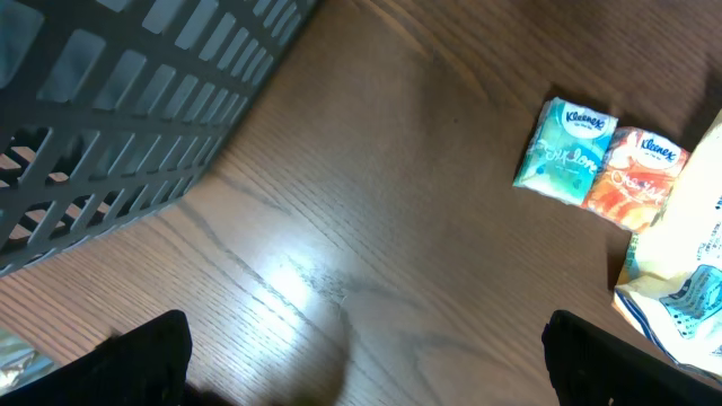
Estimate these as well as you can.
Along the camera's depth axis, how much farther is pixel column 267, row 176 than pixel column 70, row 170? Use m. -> 0.183
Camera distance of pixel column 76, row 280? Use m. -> 0.355
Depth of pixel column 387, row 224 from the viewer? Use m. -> 0.329
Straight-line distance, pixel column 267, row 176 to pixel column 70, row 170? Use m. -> 0.186
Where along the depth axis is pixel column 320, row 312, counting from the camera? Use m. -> 0.341
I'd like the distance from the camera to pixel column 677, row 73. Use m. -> 0.301
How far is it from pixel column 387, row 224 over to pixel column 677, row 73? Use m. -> 0.272
